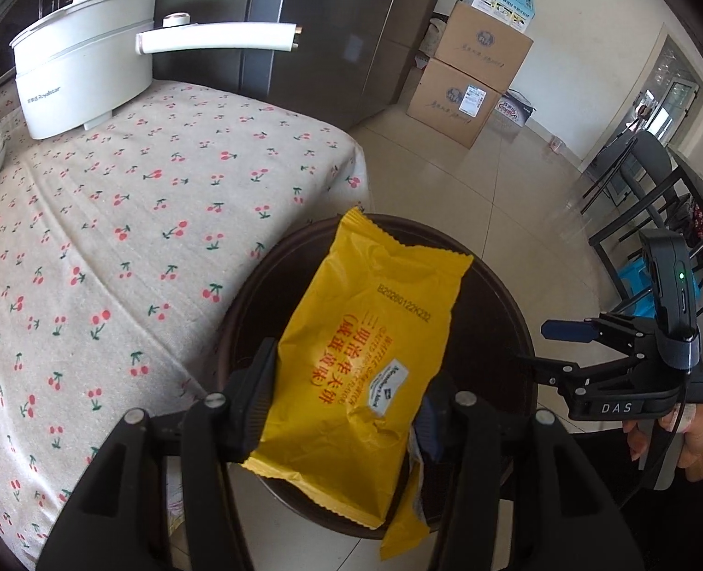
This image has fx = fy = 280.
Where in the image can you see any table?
(121, 225)
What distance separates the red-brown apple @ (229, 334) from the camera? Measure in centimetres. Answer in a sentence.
I don't see any red-brown apple in this image.
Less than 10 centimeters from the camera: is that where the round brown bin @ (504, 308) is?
no
